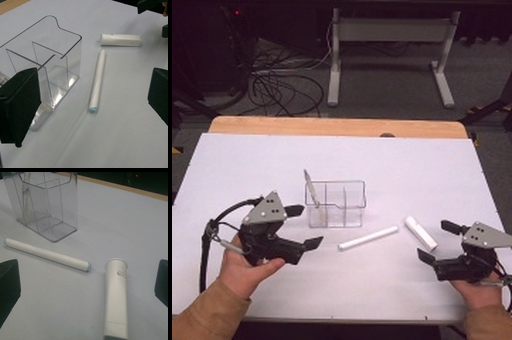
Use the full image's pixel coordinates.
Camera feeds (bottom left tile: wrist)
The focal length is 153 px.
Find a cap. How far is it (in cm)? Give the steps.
Position in the image: (115, 298)
Edges: (106, 299), (126, 299)
Apparent size = 126 - 106 = 20 px
Actual size ≈ 1.9 cm
Distance from the camera = focal length * actual size / apparent size = 153 * 1.9 / 20 = 14.5 cm
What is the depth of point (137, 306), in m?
0.161
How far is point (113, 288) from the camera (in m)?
0.154
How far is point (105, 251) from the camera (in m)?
0.232
